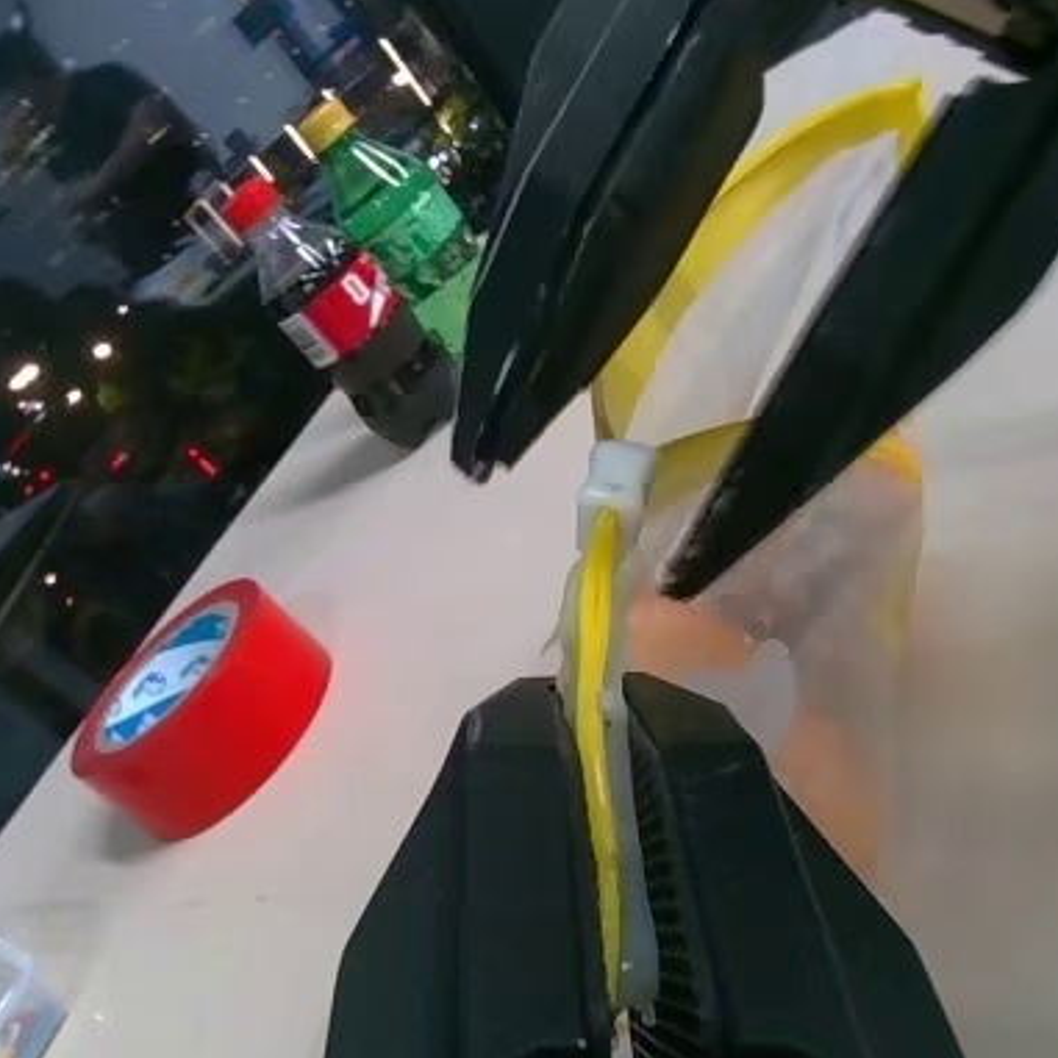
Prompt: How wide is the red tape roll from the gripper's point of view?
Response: About 9.7cm

